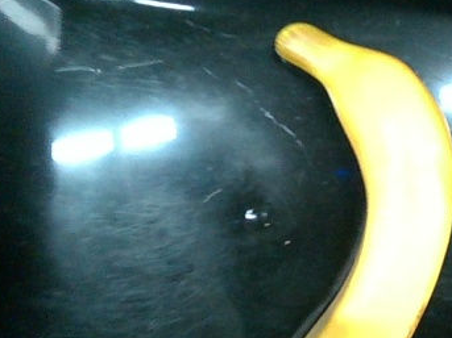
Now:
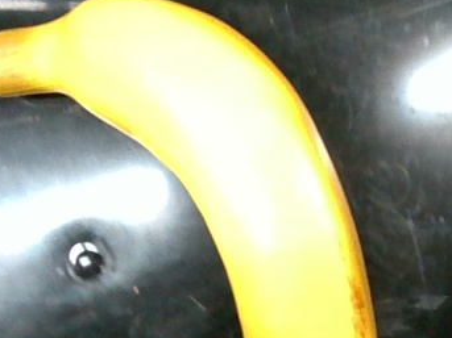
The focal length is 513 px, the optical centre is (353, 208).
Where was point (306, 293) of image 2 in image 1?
[426, 263]
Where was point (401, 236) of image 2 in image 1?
out of view
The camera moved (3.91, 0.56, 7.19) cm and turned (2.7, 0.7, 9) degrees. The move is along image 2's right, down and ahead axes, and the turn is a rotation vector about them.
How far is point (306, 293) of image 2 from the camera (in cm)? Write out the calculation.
Match in image 1: (426, 263)
Lens distortion: small
Corrected for the turn = (426, 263) rotated by (-2.7, -0.7, -9) degrees = (430, 276)
Shift in x = 430 - 306 = 124 px
Pixels from centre = 430 - 353 = 77 px
Depth = (focal length * move right - pixels from centre * move ahead) / shift = (513 * 3.91 - 77 * 7.19) / 124 = (2005.83 - 553.63) / 124 = 1452.2 / 124 = 11.7 cm
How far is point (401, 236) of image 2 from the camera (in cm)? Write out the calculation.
Match in image 1: out of view, so can't triangulate
Estimated depth ≈ 16.1 cm
